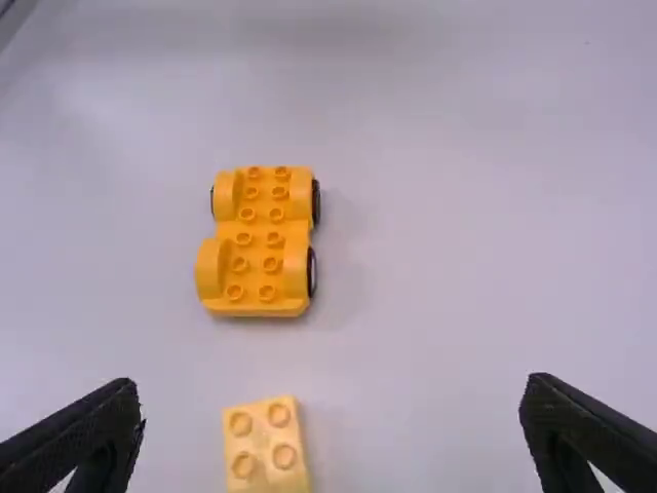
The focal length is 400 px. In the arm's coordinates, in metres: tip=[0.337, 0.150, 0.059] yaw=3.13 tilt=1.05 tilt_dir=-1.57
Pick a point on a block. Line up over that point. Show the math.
Block: at (265, 457)
Spot straight below the gripper: (338, 457)
Error right in the image ≈ -0.029 m
Error up in the image ≈ -0.002 m
Image right, in the arm's axes = (cos(yaw), sin(yaw)) = (cos(3.13), sin(3.13)) = (-1.000, 0.012)
Image up, in the arm's axes = (-sin(yaw), cos(yaw)) = (-0.012, -1.000)
Move = error right * image right + error up * image up = -0.029 * (-1.000, 0.012) + (-0.002) * (-0.012, -1.000) = (0.029, 0.002) m
Goal = tip + move = (0.337, 0.150) + (0.029, 0.002) = (0.366, 0.152) m
Distance to move = sqrt(0.029^2 + 0.002^2) = 0.029 m
Lined up already (within 0.02 m)? 0.029 >= 0.02, so no
